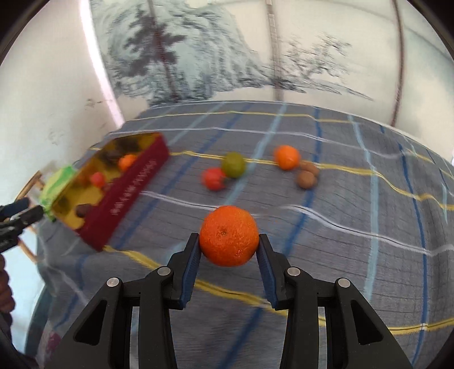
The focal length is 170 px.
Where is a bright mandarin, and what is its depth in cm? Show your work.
Pixel: (228, 236)
Edges: (199, 236), (258, 236)
Apparent span = 258 − 199 = 59 px
Actual span ≈ 3.9 cm
Depth = focal length × actual span ÷ apparent span = 170 × 3.9 ÷ 59 = 11.2 cm
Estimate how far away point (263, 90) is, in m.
0.608
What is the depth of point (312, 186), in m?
0.211
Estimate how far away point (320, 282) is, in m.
0.071
